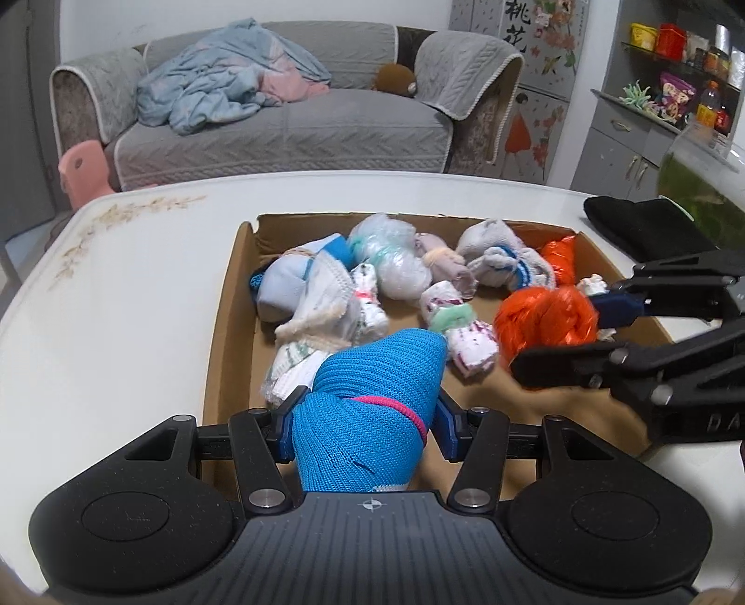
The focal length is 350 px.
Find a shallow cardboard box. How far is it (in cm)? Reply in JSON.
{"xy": [228, 298], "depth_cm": 19.1}
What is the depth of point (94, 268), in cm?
27.6
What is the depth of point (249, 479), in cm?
6.5
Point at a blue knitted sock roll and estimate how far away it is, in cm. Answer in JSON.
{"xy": [373, 386], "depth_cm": 12.1}
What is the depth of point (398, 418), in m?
0.111
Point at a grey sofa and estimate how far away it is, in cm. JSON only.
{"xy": [289, 121], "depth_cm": 97.1}
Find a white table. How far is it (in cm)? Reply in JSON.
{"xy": [117, 298], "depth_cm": 25.1}
